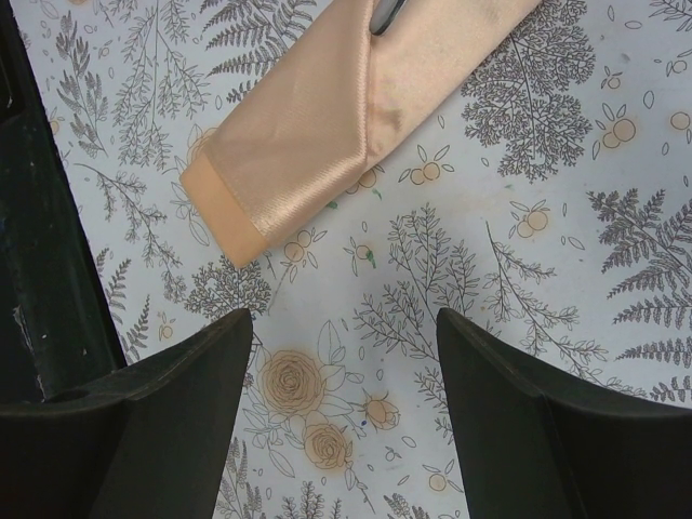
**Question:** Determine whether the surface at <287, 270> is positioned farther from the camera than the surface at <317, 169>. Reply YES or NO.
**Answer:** YES

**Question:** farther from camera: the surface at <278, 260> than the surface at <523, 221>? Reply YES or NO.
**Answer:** YES

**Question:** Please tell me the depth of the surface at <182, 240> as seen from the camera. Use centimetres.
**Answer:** 27.4 cm

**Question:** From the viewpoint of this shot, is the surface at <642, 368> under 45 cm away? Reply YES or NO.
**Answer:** YES

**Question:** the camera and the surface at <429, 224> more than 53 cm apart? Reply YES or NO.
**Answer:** NO

